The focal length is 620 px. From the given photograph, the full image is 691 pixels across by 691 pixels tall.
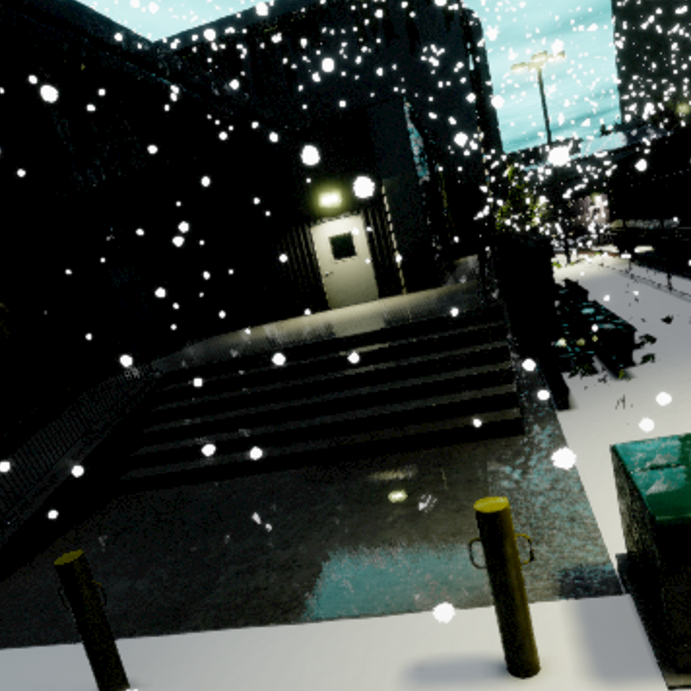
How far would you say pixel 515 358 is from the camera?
1331 centimetres

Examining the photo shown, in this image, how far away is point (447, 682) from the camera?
12.8 feet

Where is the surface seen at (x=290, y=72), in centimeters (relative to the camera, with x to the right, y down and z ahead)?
(-280, -1396, 3309)

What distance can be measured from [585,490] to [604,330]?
5127 millimetres

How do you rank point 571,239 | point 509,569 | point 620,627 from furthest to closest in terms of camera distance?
point 571,239 > point 620,627 > point 509,569

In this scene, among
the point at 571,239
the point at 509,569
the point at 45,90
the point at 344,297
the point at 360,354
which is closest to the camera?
the point at 509,569

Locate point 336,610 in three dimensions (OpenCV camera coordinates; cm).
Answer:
(-7, 227, 517)

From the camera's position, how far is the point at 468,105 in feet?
102

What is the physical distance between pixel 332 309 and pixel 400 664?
14.4m

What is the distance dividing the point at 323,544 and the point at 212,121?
19366 mm

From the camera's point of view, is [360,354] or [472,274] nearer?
[360,354]

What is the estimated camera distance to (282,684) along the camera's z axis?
14.0ft

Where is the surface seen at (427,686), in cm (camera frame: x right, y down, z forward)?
(54, 222, 390)

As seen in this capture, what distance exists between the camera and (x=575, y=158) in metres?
70.5

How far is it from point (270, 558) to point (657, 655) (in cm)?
391

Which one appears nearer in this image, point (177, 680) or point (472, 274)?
point (177, 680)

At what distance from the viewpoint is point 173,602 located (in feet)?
19.7

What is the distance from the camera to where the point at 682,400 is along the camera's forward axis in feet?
28.1

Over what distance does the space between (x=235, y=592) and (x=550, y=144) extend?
30255 mm

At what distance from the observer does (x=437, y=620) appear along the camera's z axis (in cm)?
457

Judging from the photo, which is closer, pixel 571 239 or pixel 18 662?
pixel 18 662

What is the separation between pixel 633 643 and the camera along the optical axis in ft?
12.6

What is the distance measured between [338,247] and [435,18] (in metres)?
19.3
